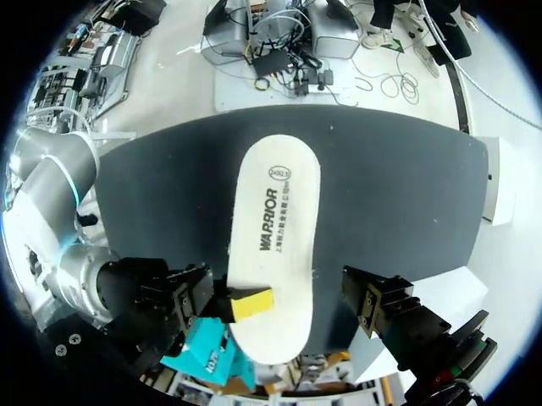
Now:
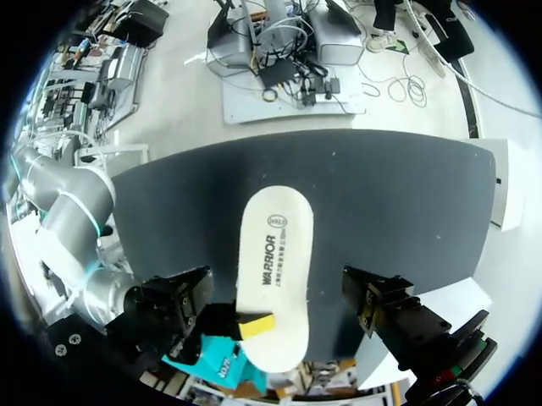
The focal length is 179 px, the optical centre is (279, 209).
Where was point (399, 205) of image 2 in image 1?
[396, 184]
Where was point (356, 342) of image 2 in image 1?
[350, 334]
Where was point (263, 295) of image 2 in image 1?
[261, 264]
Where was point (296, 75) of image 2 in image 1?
[290, 66]
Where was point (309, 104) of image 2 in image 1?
[301, 94]
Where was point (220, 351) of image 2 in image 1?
[207, 343]
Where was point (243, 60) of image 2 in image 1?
[238, 48]
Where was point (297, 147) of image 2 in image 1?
[294, 119]
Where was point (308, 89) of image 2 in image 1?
[301, 79]
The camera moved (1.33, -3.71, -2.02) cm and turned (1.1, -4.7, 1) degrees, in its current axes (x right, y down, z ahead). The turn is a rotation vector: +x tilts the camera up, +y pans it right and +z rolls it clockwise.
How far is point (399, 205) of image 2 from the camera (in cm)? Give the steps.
Match in image 1: (396, 184)
Lens distortion: too large to triangulate
Depth by eye ≈ 27.6 cm
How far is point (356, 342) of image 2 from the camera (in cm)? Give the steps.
Match in image 1: (350, 334)
Lens distortion: too large to triangulate
Depth by eye ≈ 39.3 cm
